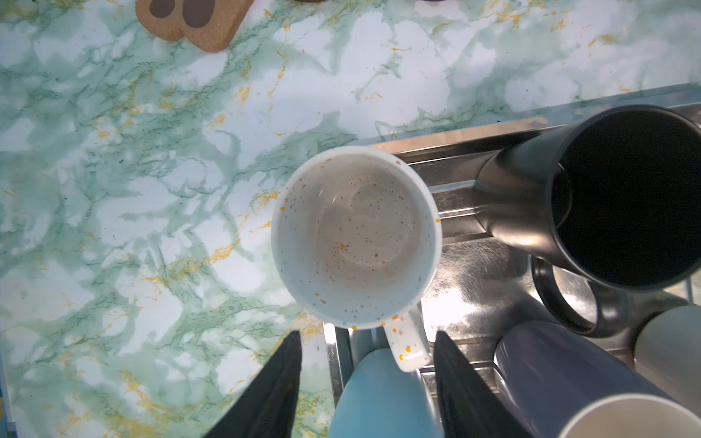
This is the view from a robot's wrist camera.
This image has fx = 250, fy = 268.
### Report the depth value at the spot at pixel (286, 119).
23 cm from the camera.

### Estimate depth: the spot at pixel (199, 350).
Roughly 24 cm.

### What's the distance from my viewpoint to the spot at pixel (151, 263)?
Roughly 24 cm.

